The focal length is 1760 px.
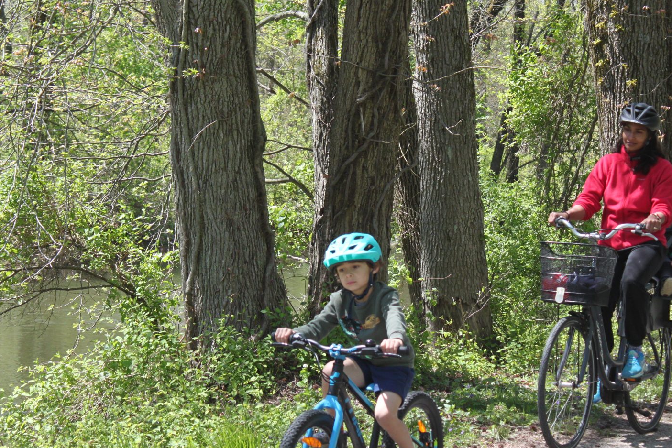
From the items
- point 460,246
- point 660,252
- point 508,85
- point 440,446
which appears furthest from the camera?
point 508,85

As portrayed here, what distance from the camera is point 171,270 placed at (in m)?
18.5

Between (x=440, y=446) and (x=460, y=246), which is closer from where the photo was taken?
(x=440, y=446)

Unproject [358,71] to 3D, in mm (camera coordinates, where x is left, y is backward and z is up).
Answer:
(-207, -16630, 1433)

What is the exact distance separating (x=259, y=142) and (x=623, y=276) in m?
4.20

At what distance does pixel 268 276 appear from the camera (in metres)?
15.7

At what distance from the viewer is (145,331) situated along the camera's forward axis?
1589 cm

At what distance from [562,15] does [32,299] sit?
14447mm

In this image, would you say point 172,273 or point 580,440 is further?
point 172,273

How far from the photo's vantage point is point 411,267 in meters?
24.7

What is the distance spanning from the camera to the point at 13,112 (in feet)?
46.2

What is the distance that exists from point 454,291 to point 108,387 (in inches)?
330

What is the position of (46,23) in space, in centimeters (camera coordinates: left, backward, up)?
(217, -1322, 150)

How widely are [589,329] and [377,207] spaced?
5.10m

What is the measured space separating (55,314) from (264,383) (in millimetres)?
25017

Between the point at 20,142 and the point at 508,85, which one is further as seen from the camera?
the point at 508,85

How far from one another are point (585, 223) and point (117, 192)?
973cm

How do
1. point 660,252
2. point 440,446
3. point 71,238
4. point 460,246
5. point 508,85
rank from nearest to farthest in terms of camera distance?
1. point 440,446
2. point 660,252
3. point 71,238
4. point 460,246
5. point 508,85

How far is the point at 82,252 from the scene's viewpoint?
18.9 meters

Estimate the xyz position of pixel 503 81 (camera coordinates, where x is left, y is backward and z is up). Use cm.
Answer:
(-334, -3524, 284)

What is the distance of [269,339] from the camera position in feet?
48.6

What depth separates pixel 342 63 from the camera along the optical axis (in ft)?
54.8

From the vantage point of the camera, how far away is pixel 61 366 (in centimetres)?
1711
